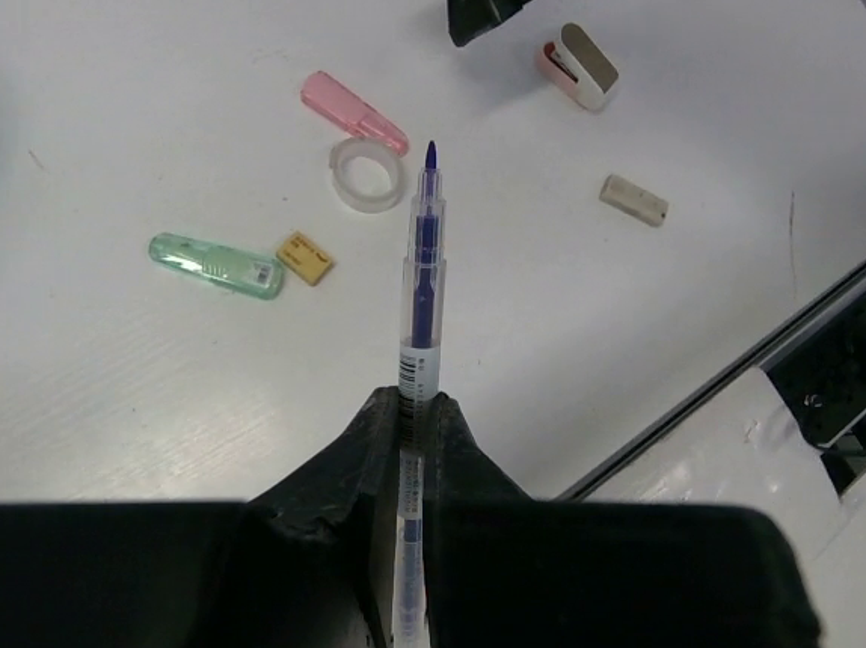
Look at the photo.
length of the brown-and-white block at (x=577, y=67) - 6.1 centimetres
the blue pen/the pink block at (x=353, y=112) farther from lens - the pink block
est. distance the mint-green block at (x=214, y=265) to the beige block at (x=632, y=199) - 31.7 centimetres
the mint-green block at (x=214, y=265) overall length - 8.7 centimetres
